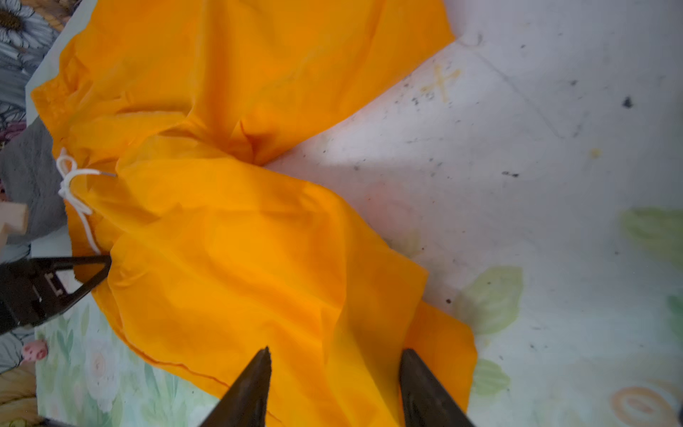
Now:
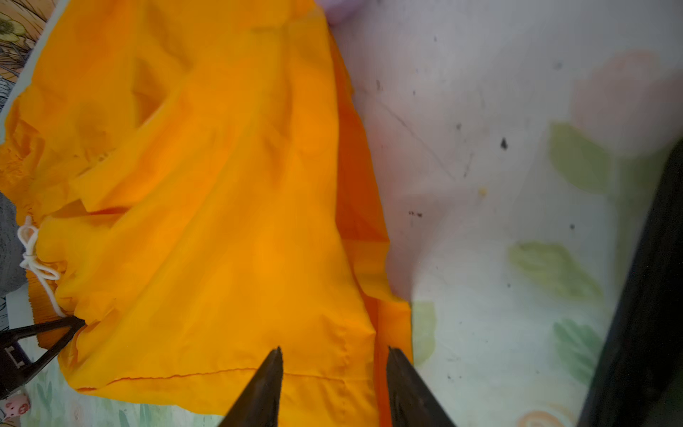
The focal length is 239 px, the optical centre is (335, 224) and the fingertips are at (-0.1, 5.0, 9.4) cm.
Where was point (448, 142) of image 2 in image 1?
[558, 99]
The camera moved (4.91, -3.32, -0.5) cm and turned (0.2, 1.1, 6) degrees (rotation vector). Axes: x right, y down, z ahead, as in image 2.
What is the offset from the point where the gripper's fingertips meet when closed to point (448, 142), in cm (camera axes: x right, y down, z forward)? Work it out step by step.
Same point in image 1: (558, 99)
Lens distortion: small
With the camera's turn undone = (558, 99) rotated by (-0.2, -1.1, -6) degrees = (535, 80)
Parallax in x = 535 - 448 = 87 px
Pixels from centre = 535 - 335 = 200 px
Depth = (focal length * move right - pixels from centre * move ahead) / parallax = (239 * 4.91 - 200 * (-0.5)) / 87 = (1173.49 - (-100)) / 87 = 1273.49 / 87 = 14.6 cm
Right of the camera: about 6.9 cm
Down from the camera: about -4.7 cm
Offset = (right, down, depth) - fingertips = (6.9, -4.7, 14.6) - (-0.1, 5.0, 9.4) = (7.0, -9.7, 5.2) cm
Between the fingers? no
